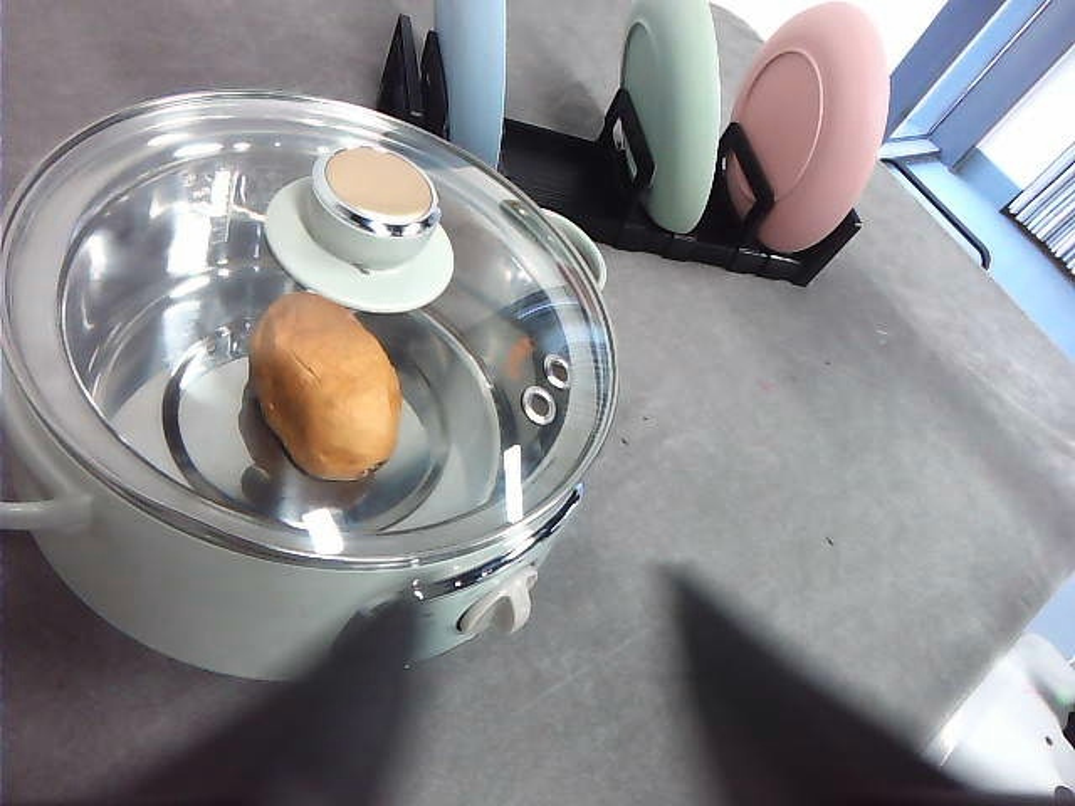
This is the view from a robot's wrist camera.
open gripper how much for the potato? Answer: approx. 62 mm
